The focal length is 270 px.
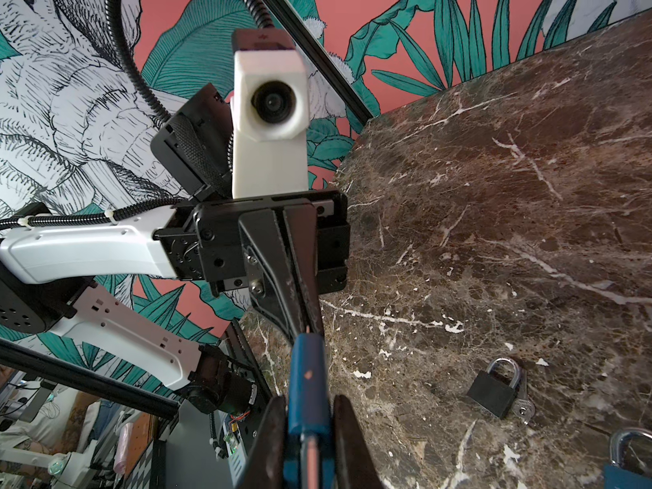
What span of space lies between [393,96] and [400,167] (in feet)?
0.963

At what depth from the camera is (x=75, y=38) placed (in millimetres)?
550

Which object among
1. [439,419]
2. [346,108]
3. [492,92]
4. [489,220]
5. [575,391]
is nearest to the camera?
[575,391]

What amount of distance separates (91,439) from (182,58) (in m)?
1.376

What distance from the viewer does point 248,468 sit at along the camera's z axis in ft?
0.189

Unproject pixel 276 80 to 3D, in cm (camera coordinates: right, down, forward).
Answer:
(-2.2, -6.7, 12.0)

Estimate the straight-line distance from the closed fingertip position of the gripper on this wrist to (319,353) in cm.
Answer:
1.9

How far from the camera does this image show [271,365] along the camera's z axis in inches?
21.22

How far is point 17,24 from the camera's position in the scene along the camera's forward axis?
1.652 ft

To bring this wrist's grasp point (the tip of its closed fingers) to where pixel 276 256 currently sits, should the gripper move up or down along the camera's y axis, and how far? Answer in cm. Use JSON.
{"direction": "up", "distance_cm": 4.7}

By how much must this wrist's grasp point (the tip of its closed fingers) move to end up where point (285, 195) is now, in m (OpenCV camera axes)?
(-0.019, -0.083, 0.088)

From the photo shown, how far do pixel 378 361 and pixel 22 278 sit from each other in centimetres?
42.6

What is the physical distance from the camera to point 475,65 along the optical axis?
0.605m

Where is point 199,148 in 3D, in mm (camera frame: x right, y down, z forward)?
(-100, -70, 210)

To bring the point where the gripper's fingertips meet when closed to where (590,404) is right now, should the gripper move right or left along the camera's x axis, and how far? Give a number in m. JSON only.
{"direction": "right", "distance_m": 0.213}

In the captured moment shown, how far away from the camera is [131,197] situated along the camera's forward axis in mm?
635

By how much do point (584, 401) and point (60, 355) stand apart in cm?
93.2

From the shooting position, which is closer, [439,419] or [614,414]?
[614,414]

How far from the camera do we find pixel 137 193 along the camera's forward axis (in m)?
0.640

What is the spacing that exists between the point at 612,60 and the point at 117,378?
1100 millimetres

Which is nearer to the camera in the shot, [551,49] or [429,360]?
[429,360]

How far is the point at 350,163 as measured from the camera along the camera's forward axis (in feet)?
2.639

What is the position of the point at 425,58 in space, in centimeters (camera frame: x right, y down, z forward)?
(22.1, -39.2, 65.2)

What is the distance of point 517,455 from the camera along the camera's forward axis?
0.235 meters

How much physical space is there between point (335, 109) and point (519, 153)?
1.952ft

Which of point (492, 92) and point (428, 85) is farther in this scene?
point (428, 85)

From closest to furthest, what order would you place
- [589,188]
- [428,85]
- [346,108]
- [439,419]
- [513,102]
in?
[439,419] → [589,188] → [513,102] → [428,85] → [346,108]
